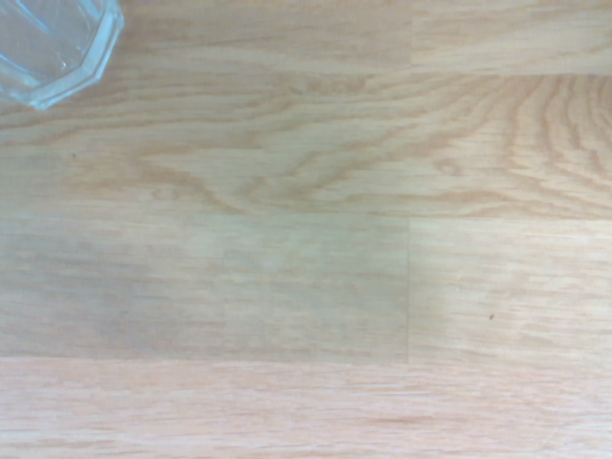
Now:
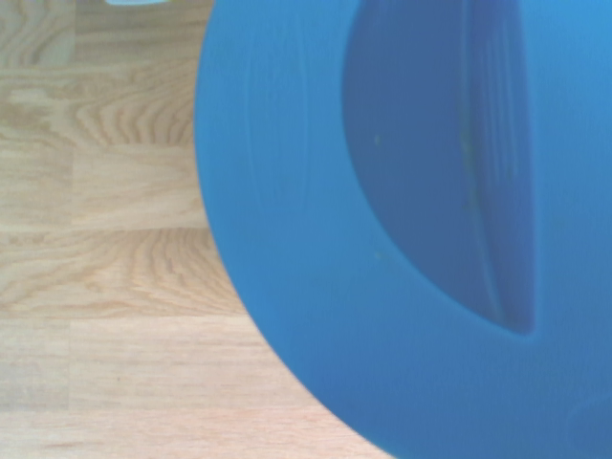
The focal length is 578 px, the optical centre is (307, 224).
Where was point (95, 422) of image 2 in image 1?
[452, 384]
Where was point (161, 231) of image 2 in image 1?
[560, 79]
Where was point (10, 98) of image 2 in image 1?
out of view
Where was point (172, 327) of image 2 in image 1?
[580, 238]
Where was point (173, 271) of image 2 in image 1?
[581, 145]
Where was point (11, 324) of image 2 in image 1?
[313, 221]
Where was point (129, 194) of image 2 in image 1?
[507, 15]
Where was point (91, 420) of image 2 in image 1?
[446, 381]
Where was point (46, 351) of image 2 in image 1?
[370, 267]
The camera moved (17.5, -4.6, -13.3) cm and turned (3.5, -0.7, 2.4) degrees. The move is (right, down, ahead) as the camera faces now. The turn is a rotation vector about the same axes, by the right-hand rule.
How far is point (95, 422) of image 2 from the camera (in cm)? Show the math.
Match in image 1: (452, 384)
Lens distortion: small
Corrected for the turn = (452, 384) rotated by (-3.5, 0.7, -2.4) degrees = (470, 417)
Disparity in x = 470 - 95 = 375 px
Pixels from centre = 470 - 307 = 163 px
Depth = (focal length × move right - pixels from centre × move ahead) / disparity = (578 × 17.5 - 163 × (-13.3)) / 375 = (10115 - (-2167.9)) / 375 = 12282.9 / 375 = 32.8 cm
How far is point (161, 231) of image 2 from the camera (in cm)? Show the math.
Match in image 1: (560, 79)
Lens distortion: small
Corrected for the turn = (560, 79) rotated by (-3.5, 0.7, -2.4) degrees = (559, 105)
Disparity in x = 559 - 161 = 398 px
Pixels from centre = 559 - 307 = 252 px
Depth = (focal length × move right - pixels from centre × move ahead) / disparity = (578 × 17.5 - 252 × (-13.3)) / 398 = (10115 - (-3351.6)) / 398 = 13466.6 / 398 = 33.8 cm
